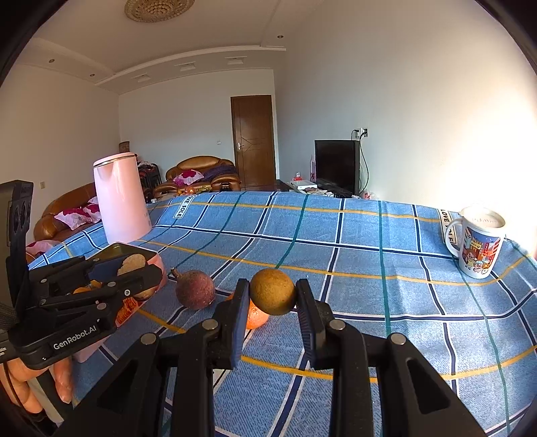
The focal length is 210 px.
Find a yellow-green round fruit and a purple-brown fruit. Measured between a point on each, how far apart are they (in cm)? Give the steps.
Yellow-green round fruit: pixel (273, 293), depth ≈ 10.5 cm
Purple-brown fruit: pixel (194, 287), depth ≈ 21.4 cm
Gap in the image plane ≈ 9.1 cm
Depth gap = 21.4 − 10.5 = 10.9 cm
Straight-line distance = √(gap in the image plane² + depth gap²) = √(9.1² + 10.9²) = 14.2 cm
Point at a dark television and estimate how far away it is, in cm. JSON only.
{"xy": [336, 157], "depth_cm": 167.5}
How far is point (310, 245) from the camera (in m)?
0.352
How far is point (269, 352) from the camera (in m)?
0.171
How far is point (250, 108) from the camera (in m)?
3.847
